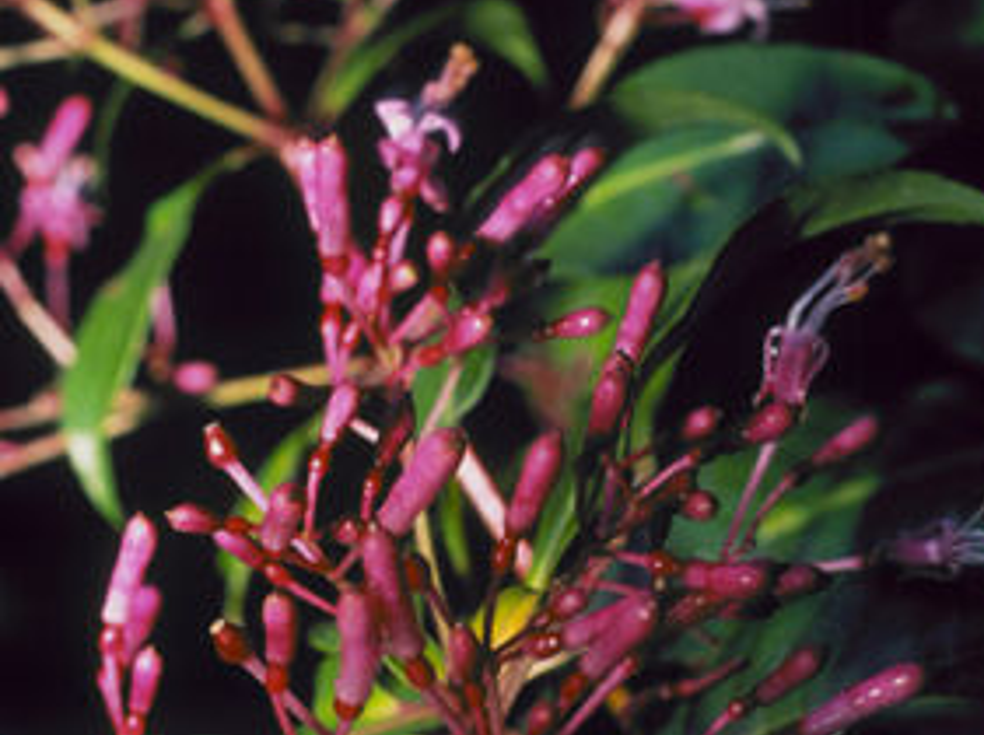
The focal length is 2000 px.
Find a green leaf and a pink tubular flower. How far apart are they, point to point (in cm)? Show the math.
Green leaf: at (120, 341), depth ≈ 15.8 cm
Pink tubular flower: at (971, 551), depth ≈ 14.1 cm
Difference across the image ≈ 6.6 cm
Depth difference = 15.8 - 14.1 = 1.7 cm
Distance = √(difference across the image² + depth difference²) = √(6.6² + 1.7²) = 6.8 cm
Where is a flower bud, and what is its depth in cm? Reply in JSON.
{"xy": [421, 481], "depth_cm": 12.5}
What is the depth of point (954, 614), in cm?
14.0
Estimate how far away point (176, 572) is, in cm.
19.0
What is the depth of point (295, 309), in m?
0.20
